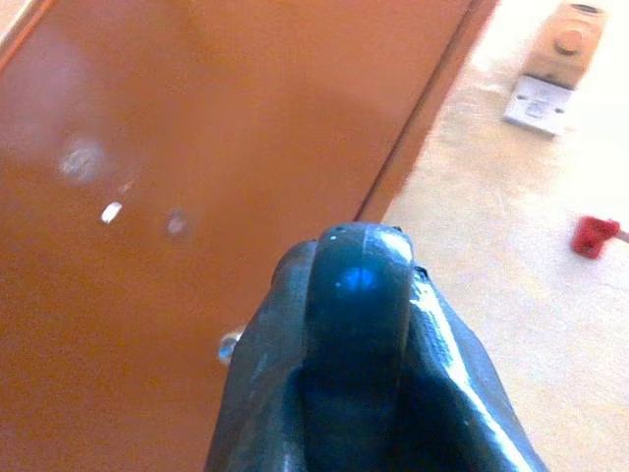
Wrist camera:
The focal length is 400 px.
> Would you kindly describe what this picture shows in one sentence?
A dark, shiny gripper points towards a brown door and a pale wall that has a white plate, an orange-yellow box with a round button, and a small red object on it.
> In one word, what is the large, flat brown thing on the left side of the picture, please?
Door
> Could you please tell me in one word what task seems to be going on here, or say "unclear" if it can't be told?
Unclear
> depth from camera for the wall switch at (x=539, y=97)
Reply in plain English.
Its depth is about 687 mm.
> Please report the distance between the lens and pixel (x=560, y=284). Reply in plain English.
The depth is 608 mm.
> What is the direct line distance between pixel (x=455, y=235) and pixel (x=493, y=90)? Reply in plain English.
About 276 mm apart.
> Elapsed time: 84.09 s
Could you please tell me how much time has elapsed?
84.09 seconds
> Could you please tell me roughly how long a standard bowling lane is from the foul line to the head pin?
It is about 18.3 metres, or 60 feet, long.
